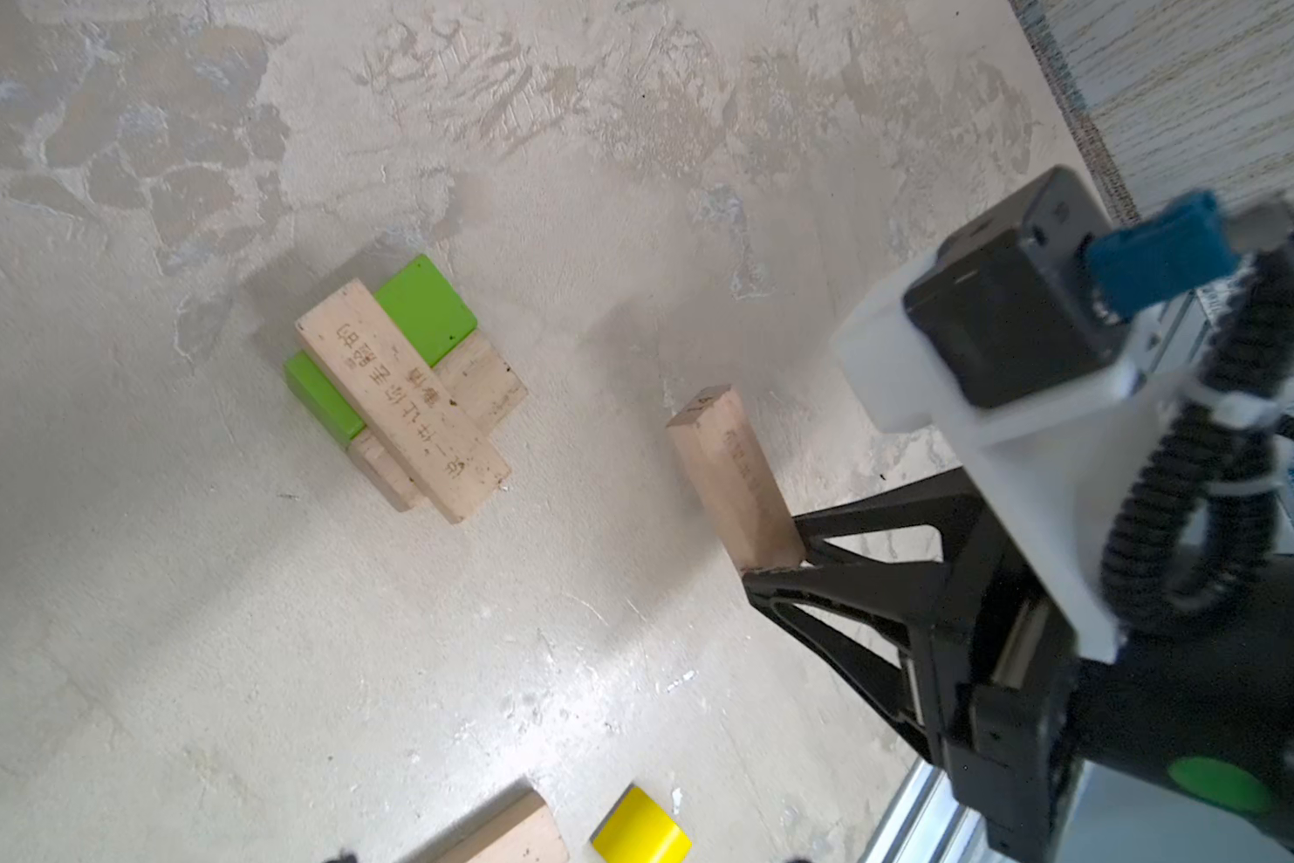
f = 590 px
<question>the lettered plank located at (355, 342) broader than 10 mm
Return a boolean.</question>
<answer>True</answer>
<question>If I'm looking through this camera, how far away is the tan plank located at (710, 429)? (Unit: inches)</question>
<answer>8.1 in.</answer>
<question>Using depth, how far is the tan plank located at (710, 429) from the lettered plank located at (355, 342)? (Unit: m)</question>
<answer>0.120 m.</answer>
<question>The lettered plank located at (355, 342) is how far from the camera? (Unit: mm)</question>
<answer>182 mm.</answer>
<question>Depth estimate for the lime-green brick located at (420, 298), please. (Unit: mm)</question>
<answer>204 mm.</answer>
